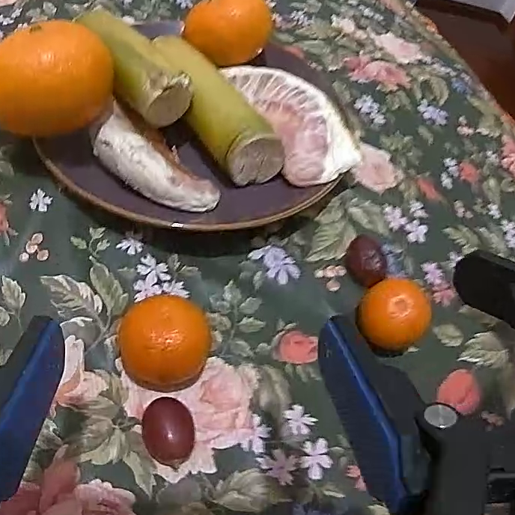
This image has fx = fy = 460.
in this photo, which way does the small orange at pixel 165,339 have to slide to end up at the brown plate at pixel 244,207: right or left? right
I'm curious, is the small orange at pixel 165,339 wider than 0.02 m? Yes or no? yes
Down or up in the picture: which way must the brown plate at pixel 244,207 go to end up at the small orange at pixel 165,339? down
